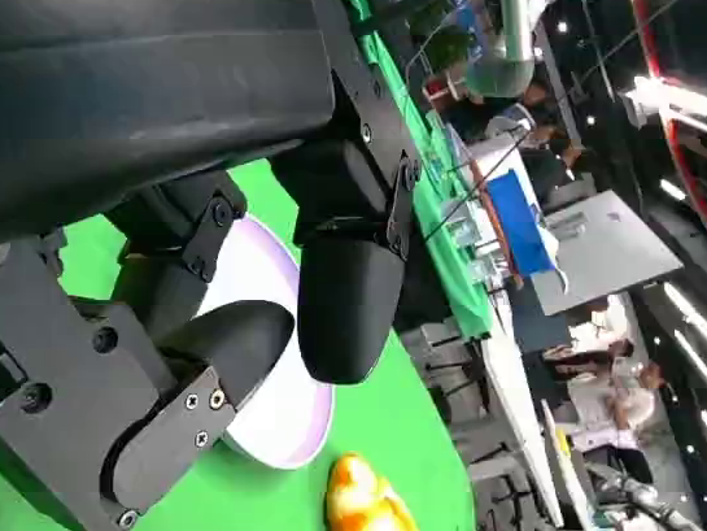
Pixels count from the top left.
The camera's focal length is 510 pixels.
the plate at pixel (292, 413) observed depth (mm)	399
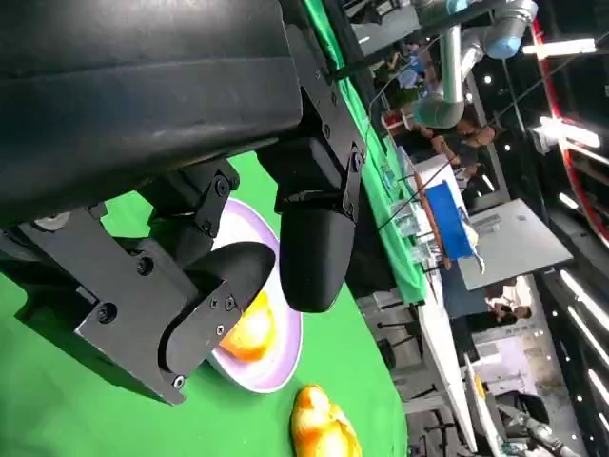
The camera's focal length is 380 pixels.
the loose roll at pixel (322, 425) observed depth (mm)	390
